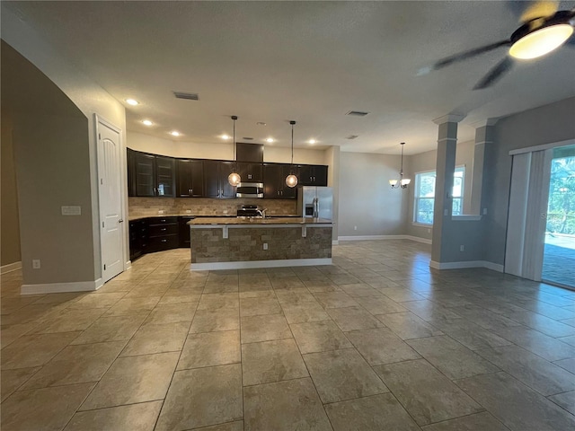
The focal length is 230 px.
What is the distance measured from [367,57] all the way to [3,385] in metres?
4.23

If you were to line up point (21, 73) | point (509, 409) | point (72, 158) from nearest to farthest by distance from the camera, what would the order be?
point (509, 409)
point (21, 73)
point (72, 158)

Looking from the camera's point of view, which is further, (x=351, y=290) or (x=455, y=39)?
(x=351, y=290)

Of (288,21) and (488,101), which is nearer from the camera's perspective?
(288,21)

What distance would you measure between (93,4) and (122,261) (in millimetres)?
3582

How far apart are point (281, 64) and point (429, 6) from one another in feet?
4.91

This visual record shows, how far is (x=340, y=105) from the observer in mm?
3957

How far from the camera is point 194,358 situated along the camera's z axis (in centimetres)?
195

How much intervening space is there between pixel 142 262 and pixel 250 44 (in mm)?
4441

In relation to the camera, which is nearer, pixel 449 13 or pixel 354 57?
pixel 449 13

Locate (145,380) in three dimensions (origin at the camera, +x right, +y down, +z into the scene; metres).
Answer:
(-1.04, 1.21, 1.71)

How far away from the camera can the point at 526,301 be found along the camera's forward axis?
3186 mm

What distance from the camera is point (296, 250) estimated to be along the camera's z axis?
187 inches

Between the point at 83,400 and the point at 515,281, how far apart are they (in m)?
5.80

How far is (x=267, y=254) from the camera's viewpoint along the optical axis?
4.62m

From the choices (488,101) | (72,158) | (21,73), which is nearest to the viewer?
(21,73)

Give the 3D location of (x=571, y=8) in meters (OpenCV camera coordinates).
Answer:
(2.38, -1.73, 1.95)

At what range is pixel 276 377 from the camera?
1.75 meters

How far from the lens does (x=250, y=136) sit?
19.6ft

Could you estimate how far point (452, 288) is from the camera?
11.8ft

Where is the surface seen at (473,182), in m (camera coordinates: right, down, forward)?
(3.93, -0.69, 4.94)

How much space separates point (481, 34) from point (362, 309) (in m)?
3.09

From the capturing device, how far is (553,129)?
3736mm
